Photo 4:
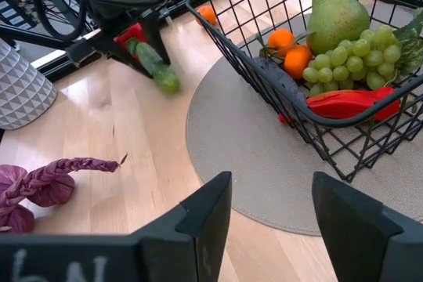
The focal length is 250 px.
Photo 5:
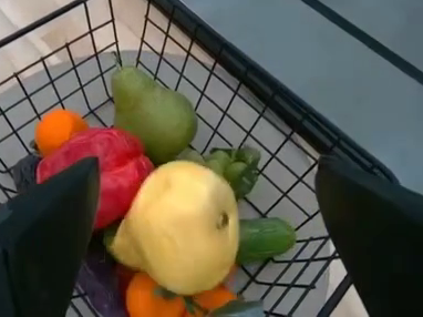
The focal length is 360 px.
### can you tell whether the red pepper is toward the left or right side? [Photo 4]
Right.

